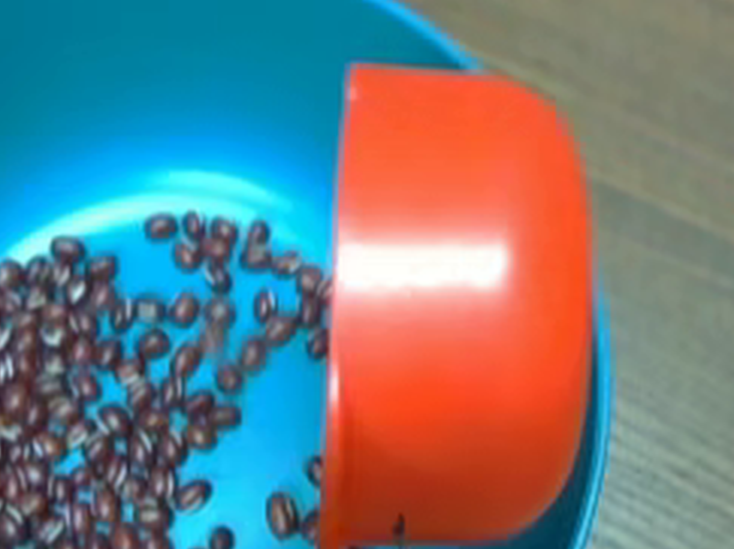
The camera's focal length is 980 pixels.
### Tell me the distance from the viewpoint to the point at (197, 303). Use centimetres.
I'd estimate 22.8 cm.

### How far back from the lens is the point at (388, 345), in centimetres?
I'd say 9.4 cm.

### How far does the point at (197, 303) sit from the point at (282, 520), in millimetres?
About 53 mm.

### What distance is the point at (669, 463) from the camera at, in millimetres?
Around 263 mm.

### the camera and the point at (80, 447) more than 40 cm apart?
no

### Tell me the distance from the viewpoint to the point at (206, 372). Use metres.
0.224 m.

